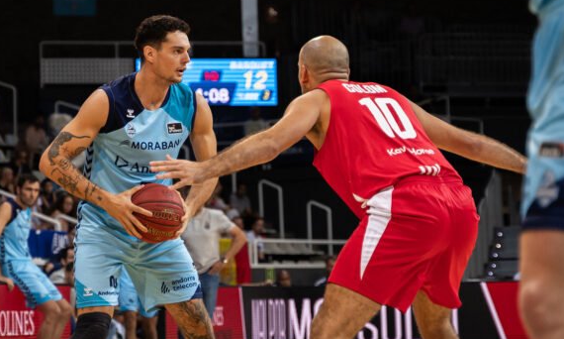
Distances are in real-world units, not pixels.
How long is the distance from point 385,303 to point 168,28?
6.35 ft

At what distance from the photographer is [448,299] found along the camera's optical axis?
5115mm

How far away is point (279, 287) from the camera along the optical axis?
1650cm

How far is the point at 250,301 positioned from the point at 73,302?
3546 millimetres

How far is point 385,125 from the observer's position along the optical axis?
5153 millimetres

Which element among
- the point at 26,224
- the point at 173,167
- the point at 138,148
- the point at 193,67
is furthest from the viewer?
the point at 193,67

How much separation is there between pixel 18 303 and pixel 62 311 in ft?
1.67

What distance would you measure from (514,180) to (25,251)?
63.1 feet

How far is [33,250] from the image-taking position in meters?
14.9

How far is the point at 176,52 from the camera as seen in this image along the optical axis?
19.0ft

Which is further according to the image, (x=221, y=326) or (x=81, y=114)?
(x=221, y=326)

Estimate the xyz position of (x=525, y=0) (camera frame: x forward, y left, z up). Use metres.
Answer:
(31.41, -6.33, 4.39)

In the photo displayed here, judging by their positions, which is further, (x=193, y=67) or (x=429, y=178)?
(x=193, y=67)

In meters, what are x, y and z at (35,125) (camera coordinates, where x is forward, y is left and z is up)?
(22.89, 4.83, 0.87)

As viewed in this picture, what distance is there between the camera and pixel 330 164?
5199mm

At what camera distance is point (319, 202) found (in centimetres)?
2616

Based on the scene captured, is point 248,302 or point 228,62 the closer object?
point 248,302

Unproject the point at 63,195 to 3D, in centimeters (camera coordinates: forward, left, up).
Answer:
(1747, 326, -39)

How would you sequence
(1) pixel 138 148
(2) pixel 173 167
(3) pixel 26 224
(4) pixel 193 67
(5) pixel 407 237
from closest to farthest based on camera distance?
(2) pixel 173 167, (5) pixel 407 237, (1) pixel 138 148, (3) pixel 26 224, (4) pixel 193 67

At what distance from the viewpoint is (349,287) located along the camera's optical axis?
4742 mm

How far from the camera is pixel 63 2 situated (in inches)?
975

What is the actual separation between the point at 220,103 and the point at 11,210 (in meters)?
15.1

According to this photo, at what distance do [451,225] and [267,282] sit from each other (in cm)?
1376
